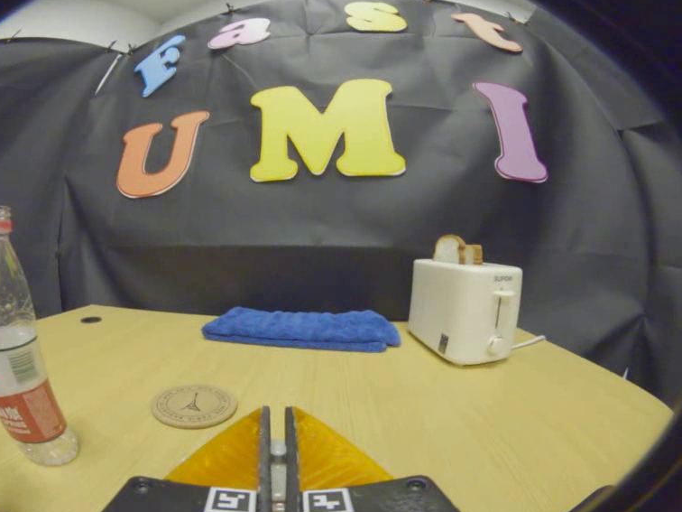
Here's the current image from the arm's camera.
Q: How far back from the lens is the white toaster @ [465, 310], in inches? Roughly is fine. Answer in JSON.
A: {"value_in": 16}
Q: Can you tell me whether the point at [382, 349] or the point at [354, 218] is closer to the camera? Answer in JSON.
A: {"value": "point at [382, 349]"}
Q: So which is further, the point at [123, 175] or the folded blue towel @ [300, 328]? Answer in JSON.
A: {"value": "point at [123, 175]"}
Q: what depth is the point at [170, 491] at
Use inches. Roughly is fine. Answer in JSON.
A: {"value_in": 2}
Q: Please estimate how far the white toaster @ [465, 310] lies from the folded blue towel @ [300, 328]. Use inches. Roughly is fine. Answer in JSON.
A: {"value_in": 12}
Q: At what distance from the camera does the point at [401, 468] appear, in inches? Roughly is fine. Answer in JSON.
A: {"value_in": 7}
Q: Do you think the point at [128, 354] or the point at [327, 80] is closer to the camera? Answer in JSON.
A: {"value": "point at [128, 354]"}
